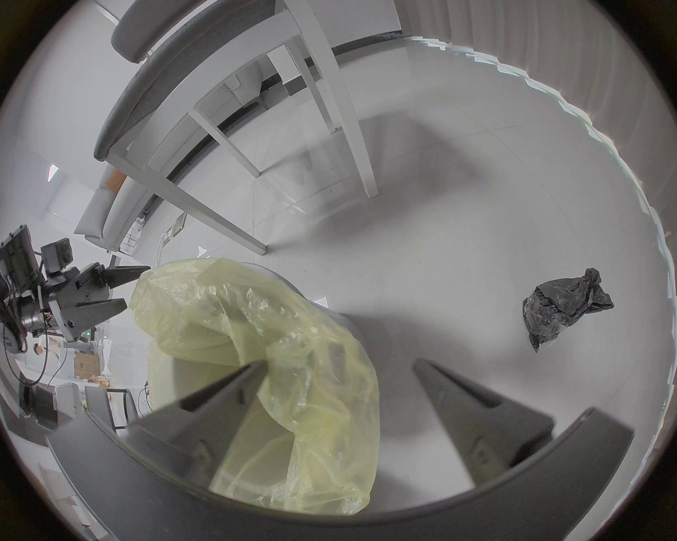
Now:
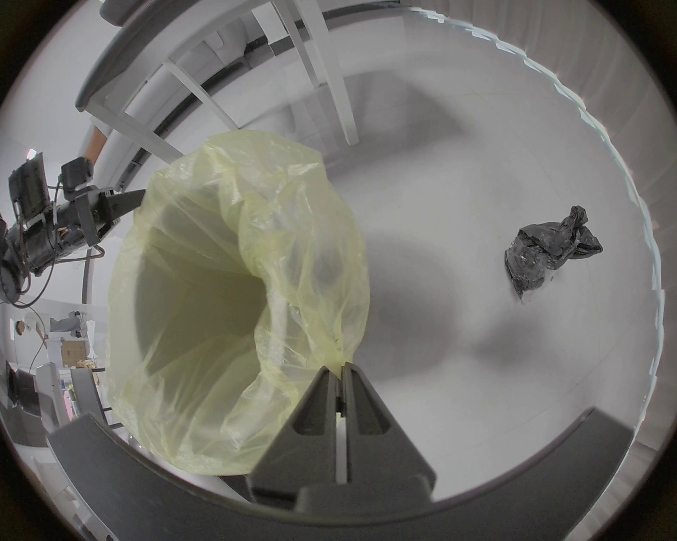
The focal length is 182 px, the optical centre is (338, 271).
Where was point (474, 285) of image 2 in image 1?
[493, 337]
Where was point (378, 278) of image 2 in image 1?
[402, 333]
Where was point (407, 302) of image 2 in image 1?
[429, 356]
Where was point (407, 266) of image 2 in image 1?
[429, 322]
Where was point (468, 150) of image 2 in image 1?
[484, 197]
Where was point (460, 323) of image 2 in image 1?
[479, 374]
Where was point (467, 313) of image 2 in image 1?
[486, 364]
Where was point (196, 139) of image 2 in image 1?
[218, 179]
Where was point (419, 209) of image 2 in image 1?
[440, 264]
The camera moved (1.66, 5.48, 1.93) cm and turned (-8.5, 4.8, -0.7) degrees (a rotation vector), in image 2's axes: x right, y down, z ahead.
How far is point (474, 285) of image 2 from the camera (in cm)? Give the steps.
Match in image 1: (493, 337)
Lens distortion: too large to triangulate
Depth by eye ≈ 26.6 cm
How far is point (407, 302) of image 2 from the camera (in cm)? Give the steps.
Match in image 1: (429, 356)
Lens distortion: too large to triangulate
Depth by eye ≈ 29.4 cm
